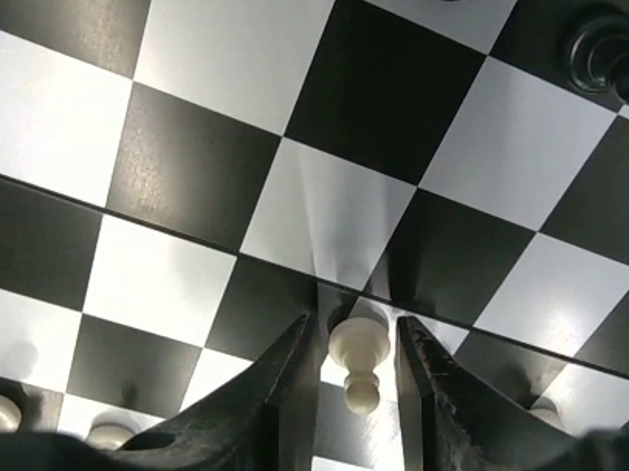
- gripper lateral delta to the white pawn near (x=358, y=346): right by 0.001 m
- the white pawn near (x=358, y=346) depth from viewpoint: 0.151 m
